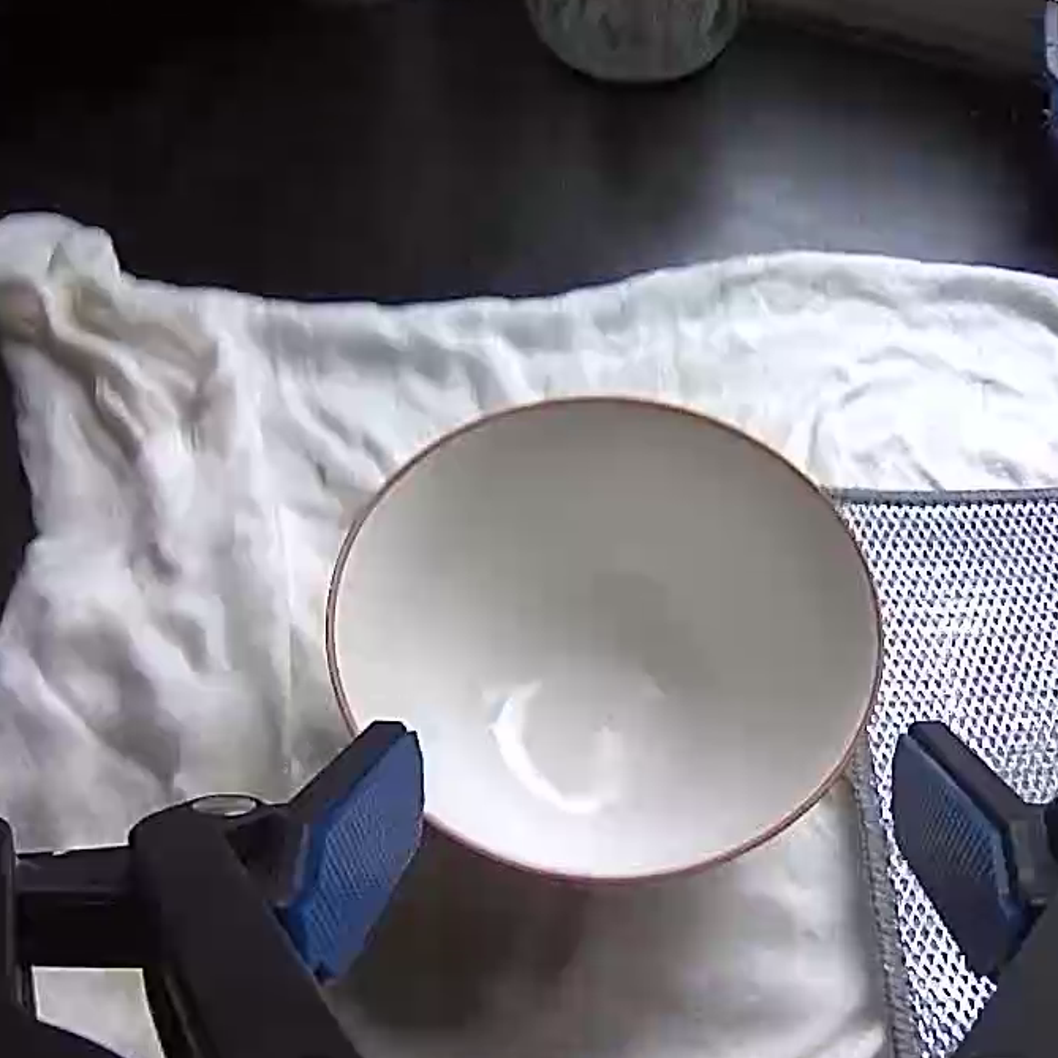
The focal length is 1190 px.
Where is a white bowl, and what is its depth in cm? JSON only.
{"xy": [619, 623], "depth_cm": 27.6}
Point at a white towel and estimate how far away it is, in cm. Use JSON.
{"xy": [206, 445], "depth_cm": 31.3}
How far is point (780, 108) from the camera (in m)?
0.455
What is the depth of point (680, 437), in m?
0.271
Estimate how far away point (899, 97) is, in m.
0.471
